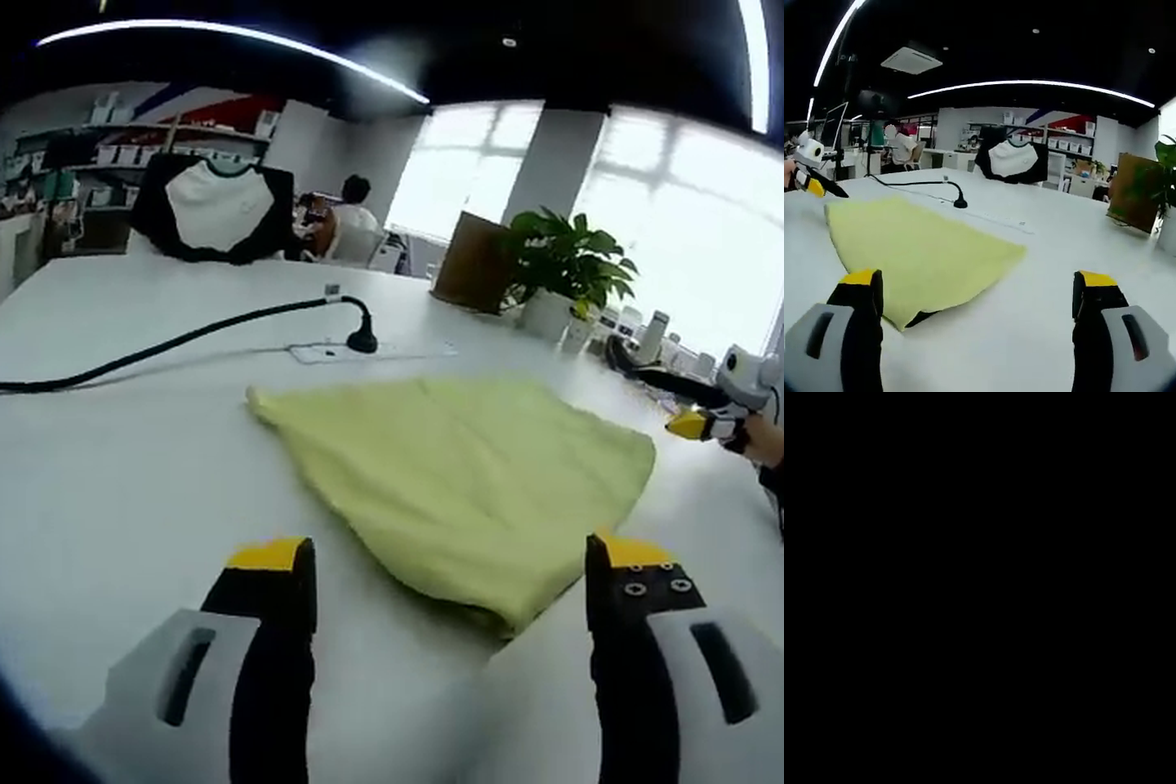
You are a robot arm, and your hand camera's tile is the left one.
**The brown box at <468, 262> is less than 0.42 meters from camera, true?
1. Yes
2. No**
2

**Depth reading at the yellow garment at <459, 474>?
1. 0.118 meters
2. 0.225 meters
3. 0.428 meters
4. 0.062 meters**
2

**In terms of distance to the camera, which is greater: the potted plant at <565, 269> or the power strip at <328, 351>?
1. the power strip
2. the potted plant**
2

**Along the viewing direction, how far away is the gooseneck microphone at <358, 340>?
1. 0.564 meters
2. 0.391 meters**
2

**Determine whether point <322, 350> is located at a distance greater than 0.2 meters from the camera.
1. No
2. Yes**
2

**Estimate the distance between the camera and point <409, 310>.
1. 0.666 meters
2. 1.463 meters**
1

**Which one is less deep in the scene, point <349, 551> or point <190, 290>?
1. point <190, 290>
2. point <349, 551>**
2

**Which one is more in the foreground, point <241, 292> or point <314, 173>?
1. point <314, 173>
2. point <241, 292>**
2

